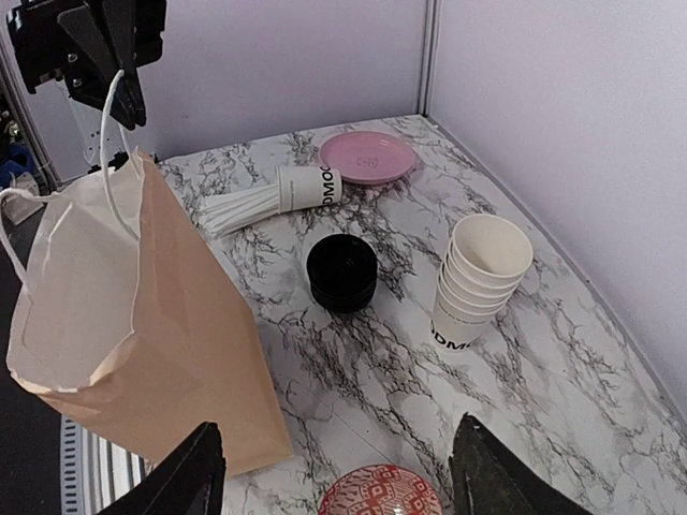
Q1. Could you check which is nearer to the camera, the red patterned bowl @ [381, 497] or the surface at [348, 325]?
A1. the red patterned bowl @ [381, 497]

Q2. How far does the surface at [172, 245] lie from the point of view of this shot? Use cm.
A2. 24.4 cm

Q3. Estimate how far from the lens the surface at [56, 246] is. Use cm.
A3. 23.0 cm

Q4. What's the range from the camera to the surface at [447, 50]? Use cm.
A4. 79.1 cm

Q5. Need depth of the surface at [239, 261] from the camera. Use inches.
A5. 22.8 in

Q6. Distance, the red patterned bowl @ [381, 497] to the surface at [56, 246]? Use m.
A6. 0.382 m

